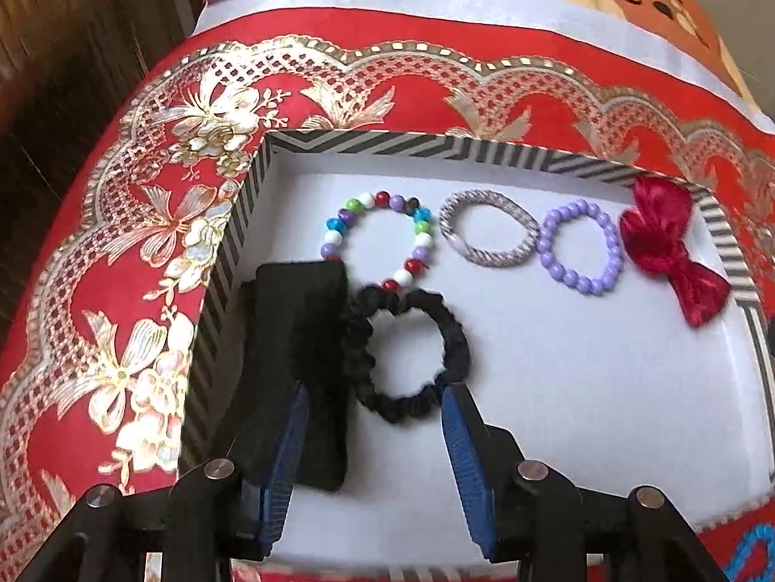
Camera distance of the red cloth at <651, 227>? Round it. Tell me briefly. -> About 22 centimeters from the camera.
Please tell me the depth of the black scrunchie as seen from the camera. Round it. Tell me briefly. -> The black scrunchie sits about 19 centimeters away.
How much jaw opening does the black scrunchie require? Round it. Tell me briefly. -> 6 centimeters
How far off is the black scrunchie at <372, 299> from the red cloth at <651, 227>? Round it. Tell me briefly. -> About 19 centimeters.
